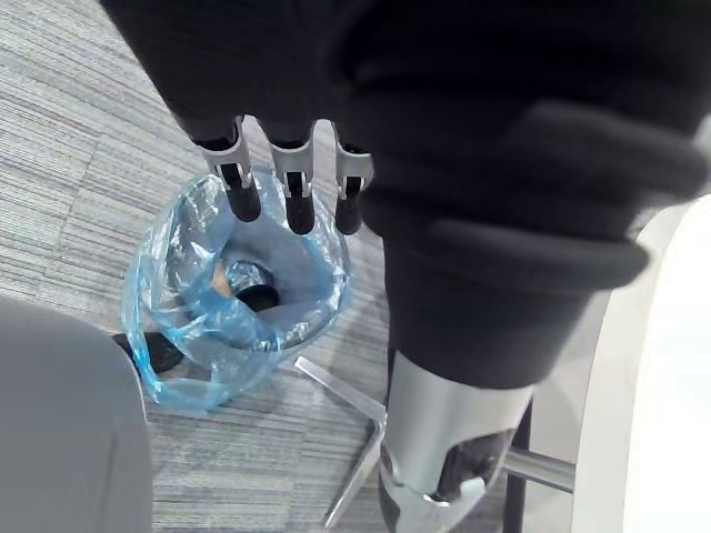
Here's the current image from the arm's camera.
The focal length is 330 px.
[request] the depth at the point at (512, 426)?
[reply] Depth: 2.8 in.
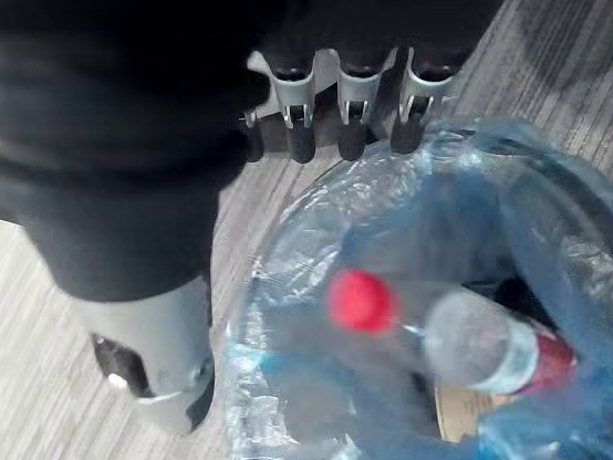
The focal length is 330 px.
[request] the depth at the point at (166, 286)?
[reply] Depth: 4.5 in.
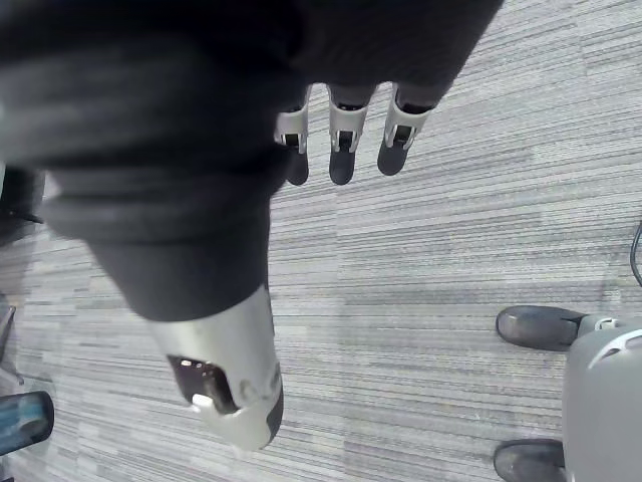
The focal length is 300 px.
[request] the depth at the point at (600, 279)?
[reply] Depth: 18.3 in.
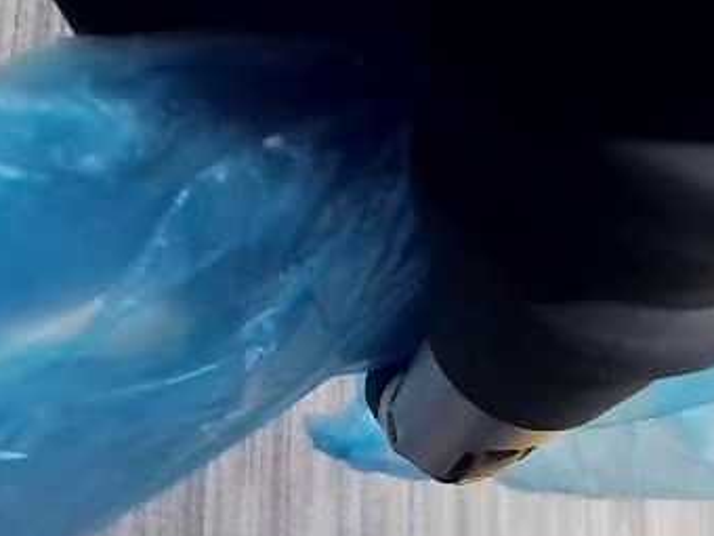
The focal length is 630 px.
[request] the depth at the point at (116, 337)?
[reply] Depth: 3.5 in.
